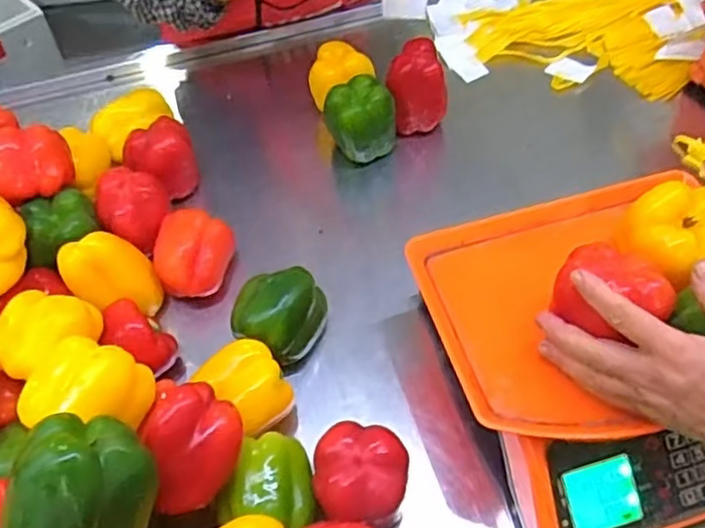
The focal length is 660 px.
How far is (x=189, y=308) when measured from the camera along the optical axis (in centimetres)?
72.5

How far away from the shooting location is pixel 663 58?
0.90m

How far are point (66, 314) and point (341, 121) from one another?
37.0 centimetres

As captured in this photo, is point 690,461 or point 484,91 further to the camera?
point 484,91

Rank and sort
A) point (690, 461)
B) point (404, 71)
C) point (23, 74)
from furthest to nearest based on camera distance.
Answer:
point (23, 74), point (404, 71), point (690, 461)

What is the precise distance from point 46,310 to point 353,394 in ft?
0.94

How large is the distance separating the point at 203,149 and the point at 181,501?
51.0 cm

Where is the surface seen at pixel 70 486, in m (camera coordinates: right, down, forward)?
(-0.171, 0.135, 0.398)

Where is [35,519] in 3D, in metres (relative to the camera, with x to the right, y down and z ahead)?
(-0.189, 0.153, 0.392)

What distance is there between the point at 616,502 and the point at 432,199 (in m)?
0.40

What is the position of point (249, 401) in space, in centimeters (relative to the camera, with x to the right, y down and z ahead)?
(-8.5, 11.4, 54.3)

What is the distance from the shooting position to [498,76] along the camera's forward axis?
909mm

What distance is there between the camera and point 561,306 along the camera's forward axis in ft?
1.61

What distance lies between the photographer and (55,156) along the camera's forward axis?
2.223 feet

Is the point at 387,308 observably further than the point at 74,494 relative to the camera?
Yes

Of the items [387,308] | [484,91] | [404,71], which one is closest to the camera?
[387,308]

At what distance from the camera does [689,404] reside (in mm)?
425

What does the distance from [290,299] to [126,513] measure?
247mm

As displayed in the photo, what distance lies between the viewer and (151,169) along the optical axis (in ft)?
2.43

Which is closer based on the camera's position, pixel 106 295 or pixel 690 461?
pixel 690 461

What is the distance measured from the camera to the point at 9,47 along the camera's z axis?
6.799 feet

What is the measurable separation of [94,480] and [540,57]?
0.79m

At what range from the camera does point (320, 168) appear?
0.91 meters
